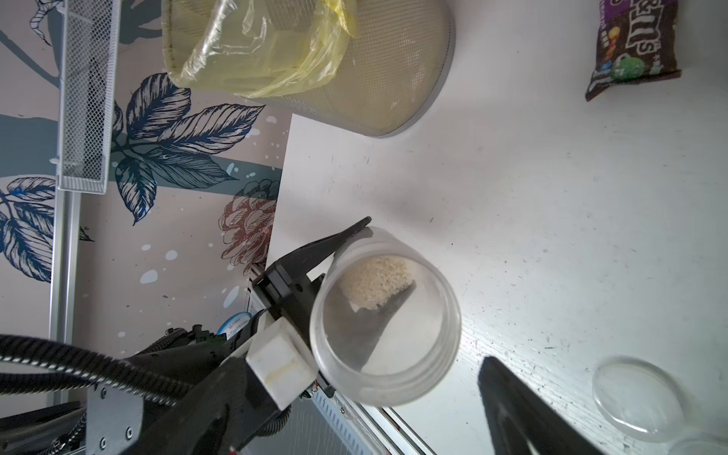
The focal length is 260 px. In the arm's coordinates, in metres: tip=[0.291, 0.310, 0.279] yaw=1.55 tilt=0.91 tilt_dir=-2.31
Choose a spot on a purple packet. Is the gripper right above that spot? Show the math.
Purple packet: at (635, 41)
Going straight down, the gripper lands at: (528, 289)
Error right in the picture ≈ 0.092 m
Error up in the picture ≈ 0.208 m
Picture right, in the arm's axes = (cos(yaw), sin(yaw)) = (cos(1.55), sin(1.55)) = (0.021, 1.000)
Picture up, in the arm's axes = (-sin(yaw), cos(yaw)) = (-1.000, 0.021)
Move = error right × picture right + error up × picture up = 0.092 × (0.021, 1.000) + 0.208 × (-1.000, 0.021) = (-0.206, 0.096) m
Target = tip + move = (0.291, 0.310) + (-0.206, 0.096) = (0.085, 0.406) m
Distance to move = √((-0.206)² + 0.096²) = 0.227 m
Lined up (within 0.02 m)? 0.227 ≥ 0.02, so no
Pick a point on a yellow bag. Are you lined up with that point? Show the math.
Yellow bag: at (246, 48)
Going straight down, the gripper lands at: (528, 289)
Error right in the picture ≈ -0.118 m
Error up in the picture ≈ 0.178 m
Picture right, in the arm's axes = (cos(yaw), sin(yaw)) = (cos(1.55), sin(1.55)) = (0.021, 1.000)
Picture up, in the arm's axes = (-sin(yaw), cos(yaw)) = (-1.000, 0.021)
Move = error right × picture right + error up × picture up = -0.118 × (0.021, 1.000) + 0.178 × (-1.000, 0.021) = (-0.180, -0.114) m
Target = tip + move = (0.291, 0.310) + (-0.180, -0.114) = (0.111, 0.196) m
Distance to move = √((-0.180)² + (-0.114)²) = 0.213 m
Lined up (within 0.02 m)? 0.213 ≥ 0.02, so no
